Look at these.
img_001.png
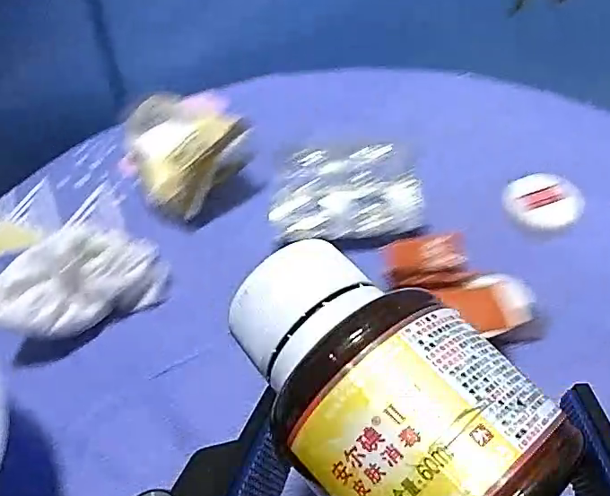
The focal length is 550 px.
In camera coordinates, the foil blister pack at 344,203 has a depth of 29 centimetres.
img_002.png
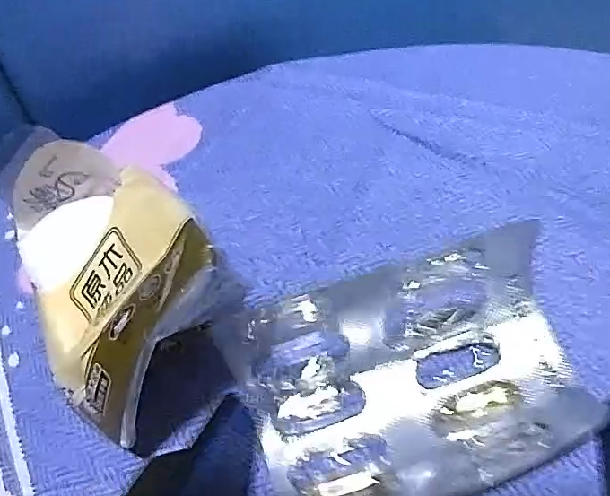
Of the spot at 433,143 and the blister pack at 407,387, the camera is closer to the blister pack at 407,387.
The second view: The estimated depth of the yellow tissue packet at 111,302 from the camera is 11 centimetres.
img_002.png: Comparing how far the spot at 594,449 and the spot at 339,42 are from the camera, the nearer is the spot at 594,449.
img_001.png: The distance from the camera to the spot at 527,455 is 8 centimetres.
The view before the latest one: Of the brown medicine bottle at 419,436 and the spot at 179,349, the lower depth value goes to the brown medicine bottle at 419,436.
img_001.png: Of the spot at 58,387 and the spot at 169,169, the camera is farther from the spot at 169,169.
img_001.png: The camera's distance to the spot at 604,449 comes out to 8 centimetres.
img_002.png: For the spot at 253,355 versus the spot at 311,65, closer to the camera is the spot at 253,355.
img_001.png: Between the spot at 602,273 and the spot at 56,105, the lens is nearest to the spot at 602,273.
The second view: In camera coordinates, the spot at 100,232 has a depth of 13 centimetres.
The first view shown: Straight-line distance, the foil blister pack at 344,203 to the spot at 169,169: 10 centimetres.
